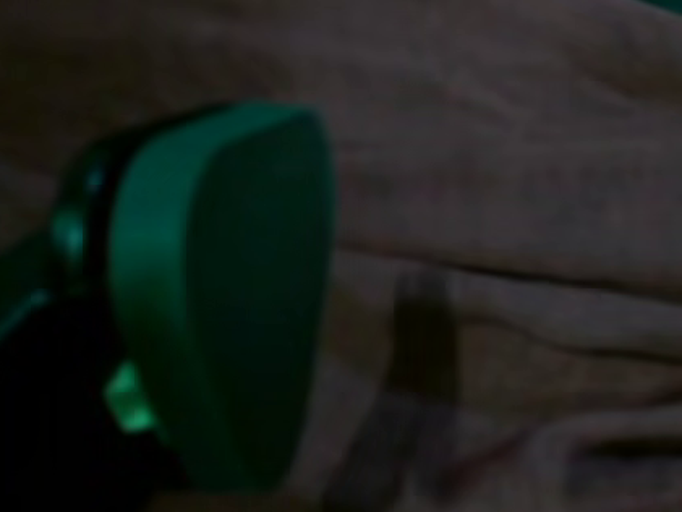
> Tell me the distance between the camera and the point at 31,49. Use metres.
The camera is 0.253m from the point at 31,49.
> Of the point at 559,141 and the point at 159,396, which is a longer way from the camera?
The more distant is the point at 559,141.
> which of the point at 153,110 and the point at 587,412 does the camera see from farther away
The point at 153,110 is the farther one.
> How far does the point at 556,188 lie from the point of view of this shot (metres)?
I'd say 0.188m.
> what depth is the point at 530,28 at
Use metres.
0.191m.
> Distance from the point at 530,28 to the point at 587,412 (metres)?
Around 0.084m, point to point.
